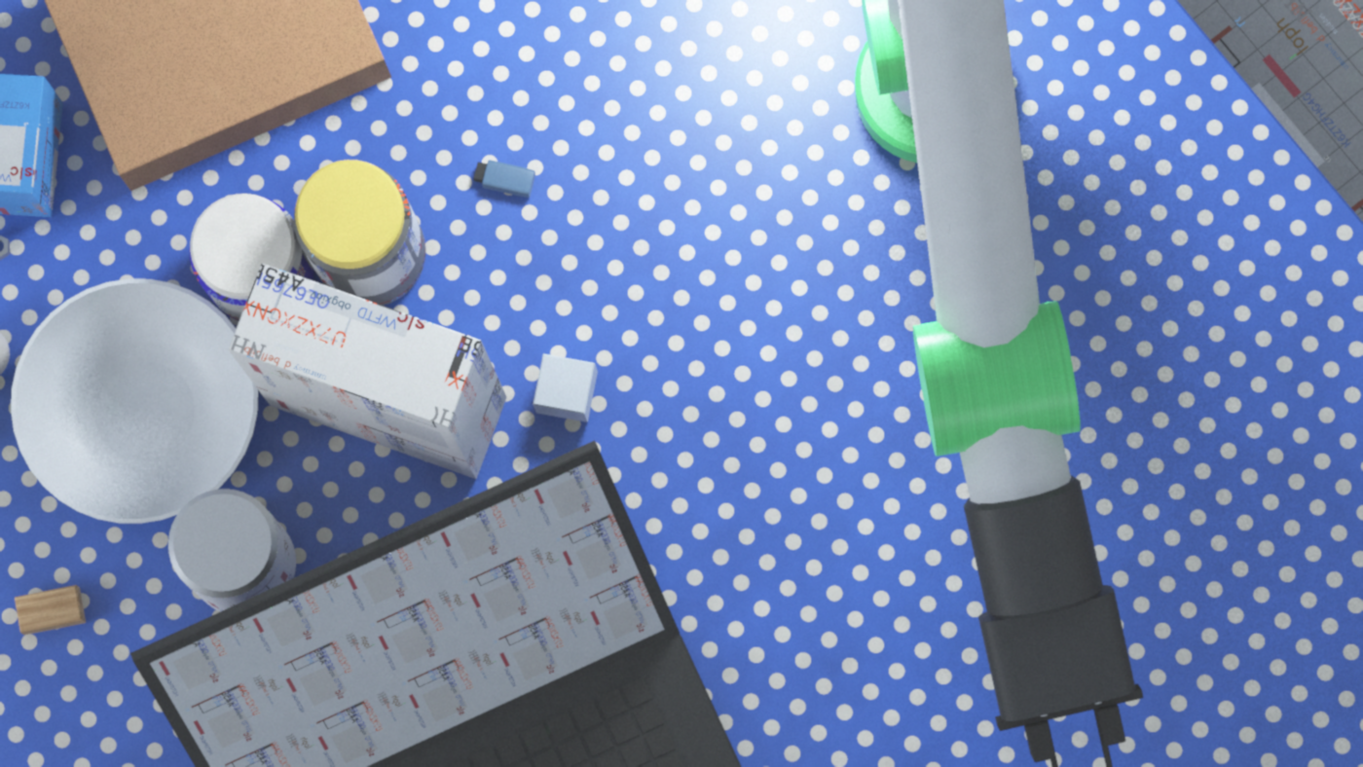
1. I'm wondering how far the jar at (x=242, y=248) is from the block at (x=50, y=609).
0.29 meters
2. At what distance from the camera does the jar at (x=242, y=248) appear?
3.22 meters
3. What distance separates the spot at pixel (x=411, y=435) from the bowl at (x=132, y=401)?
0.24 meters
4. Using depth, how far is the spot at pixel (x=217, y=669) from the spot at pixel (x=420, y=79)?
0.47 meters
5. I want to know how far the block at (x=50, y=609) is from the camera.
3.26 meters
6. how about the bowl at (x=132, y=401), is it farther than 6 meters from the camera
(yes/no)
No
7. how far away is the spot at pixel (x=311, y=670) from the spot at pixel (x=139, y=517)
0.19 meters
